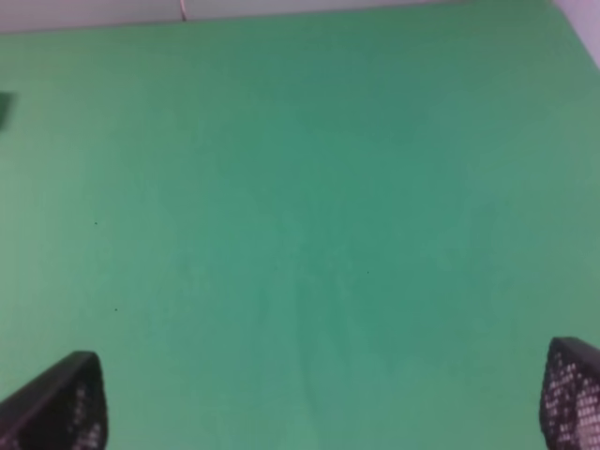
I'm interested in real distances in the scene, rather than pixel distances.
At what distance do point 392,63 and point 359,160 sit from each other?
0.15 m

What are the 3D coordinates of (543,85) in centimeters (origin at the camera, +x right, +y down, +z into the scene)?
(23.8, -13.8, 56.9)

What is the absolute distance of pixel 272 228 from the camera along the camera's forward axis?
1.490 feet

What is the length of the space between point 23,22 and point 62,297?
0.37m

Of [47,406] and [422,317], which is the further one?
[422,317]

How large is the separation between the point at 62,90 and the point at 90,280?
9.42 inches

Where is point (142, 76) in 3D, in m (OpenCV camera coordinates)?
(-0.161, -0.151, 0.582)

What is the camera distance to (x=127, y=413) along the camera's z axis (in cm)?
36.0

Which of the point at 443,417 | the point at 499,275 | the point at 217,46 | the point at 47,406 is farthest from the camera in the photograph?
the point at 217,46

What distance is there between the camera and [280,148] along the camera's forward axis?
51.4cm

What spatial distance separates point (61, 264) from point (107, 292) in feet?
0.15

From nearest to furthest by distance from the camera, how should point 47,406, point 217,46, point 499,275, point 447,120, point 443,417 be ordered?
point 47,406 < point 443,417 < point 499,275 < point 447,120 < point 217,46

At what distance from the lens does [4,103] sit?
0.56 meters

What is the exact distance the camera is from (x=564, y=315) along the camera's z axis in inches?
15.85

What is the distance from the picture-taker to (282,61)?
598mm

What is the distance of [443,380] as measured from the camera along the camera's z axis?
0.37 meters

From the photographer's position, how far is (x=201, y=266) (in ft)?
1.41

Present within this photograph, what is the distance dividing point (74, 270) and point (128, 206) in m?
0.07

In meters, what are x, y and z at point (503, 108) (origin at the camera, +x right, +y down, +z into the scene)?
(0.192, -0.112, 0.547)

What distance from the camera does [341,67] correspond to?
59.1 cm

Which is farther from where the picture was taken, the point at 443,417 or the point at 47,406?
the point at 443,417

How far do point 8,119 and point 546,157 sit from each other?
49.0 cm

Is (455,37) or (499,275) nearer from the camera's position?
(499,275)
